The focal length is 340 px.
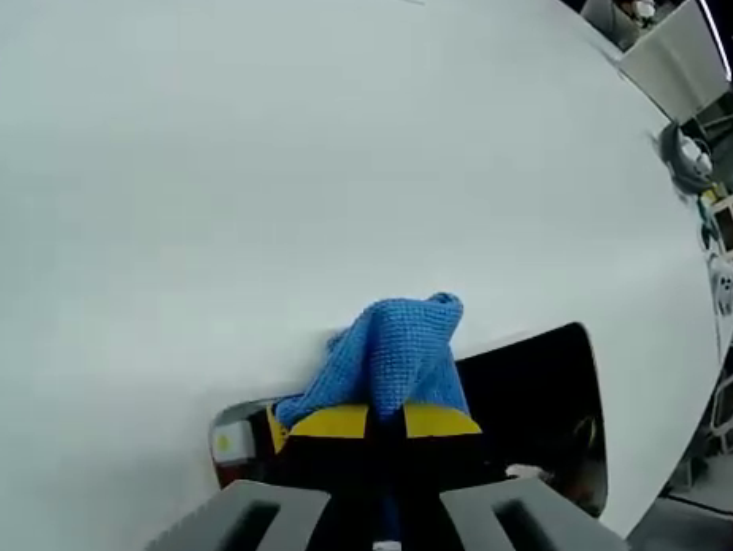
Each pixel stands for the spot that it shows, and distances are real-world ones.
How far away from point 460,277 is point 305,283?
0.083m

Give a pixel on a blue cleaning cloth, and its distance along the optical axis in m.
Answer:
(392, 351), 0.117 m

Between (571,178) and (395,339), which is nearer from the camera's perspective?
(395,339)

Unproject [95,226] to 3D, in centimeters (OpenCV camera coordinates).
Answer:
(-12.6, -2.2, 11.8)

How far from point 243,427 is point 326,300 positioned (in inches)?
2.55

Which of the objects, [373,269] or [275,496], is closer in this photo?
[275,496]

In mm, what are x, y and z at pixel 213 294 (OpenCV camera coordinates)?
(-64, 8, 130)

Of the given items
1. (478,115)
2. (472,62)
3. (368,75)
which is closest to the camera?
(368,75)

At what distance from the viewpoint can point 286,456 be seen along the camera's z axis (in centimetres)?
8.3

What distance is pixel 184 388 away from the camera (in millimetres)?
115

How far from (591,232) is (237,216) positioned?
0.275 m

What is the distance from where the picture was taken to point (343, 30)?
0.716 feet

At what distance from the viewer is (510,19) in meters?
0.385

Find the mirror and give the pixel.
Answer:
[529,389]

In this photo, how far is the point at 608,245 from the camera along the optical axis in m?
0.252

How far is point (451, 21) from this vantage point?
0.293m

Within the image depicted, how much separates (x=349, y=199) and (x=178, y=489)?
0.516 ft

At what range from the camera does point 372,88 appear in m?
0.202

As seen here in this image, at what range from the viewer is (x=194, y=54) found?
16.5 centimetres
